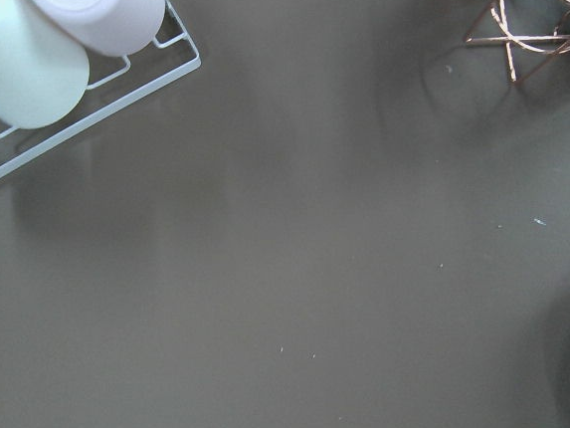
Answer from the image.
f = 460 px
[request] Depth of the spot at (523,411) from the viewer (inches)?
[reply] Somewhere near 15 inches.
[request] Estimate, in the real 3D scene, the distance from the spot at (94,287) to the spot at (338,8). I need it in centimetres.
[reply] About 34 centimetres.
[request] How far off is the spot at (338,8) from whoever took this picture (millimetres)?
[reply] It's about 443 millimetres away.
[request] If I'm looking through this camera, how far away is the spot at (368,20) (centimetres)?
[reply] Around 44 centimetres.
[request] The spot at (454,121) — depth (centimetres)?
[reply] It's 43 centimetres away.
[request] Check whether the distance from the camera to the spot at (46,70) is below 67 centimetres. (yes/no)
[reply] yes
